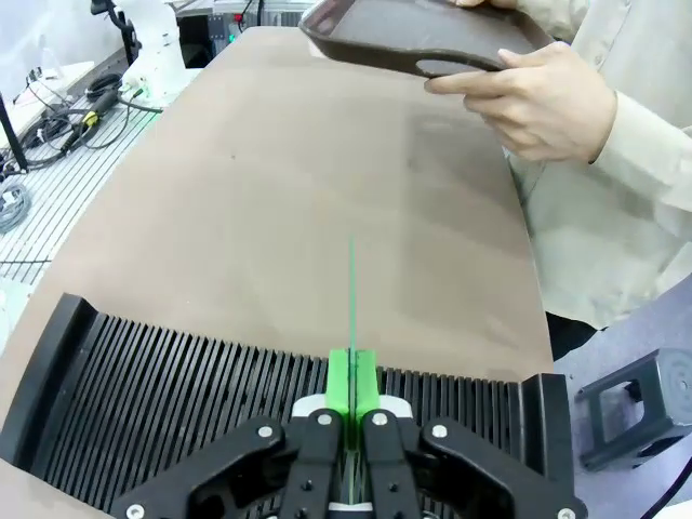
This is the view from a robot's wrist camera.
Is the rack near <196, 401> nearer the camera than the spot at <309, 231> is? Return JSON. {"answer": true}
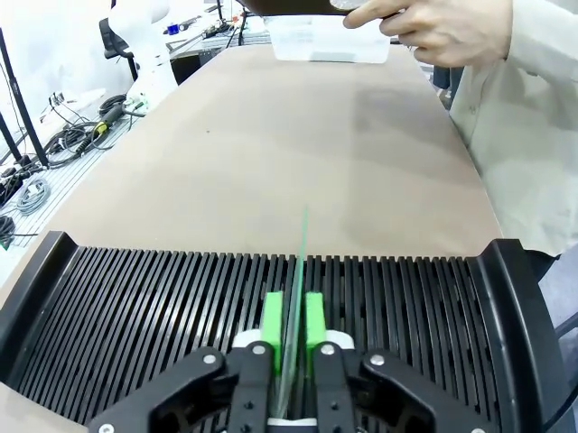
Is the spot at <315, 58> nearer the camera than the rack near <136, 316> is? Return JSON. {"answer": false}
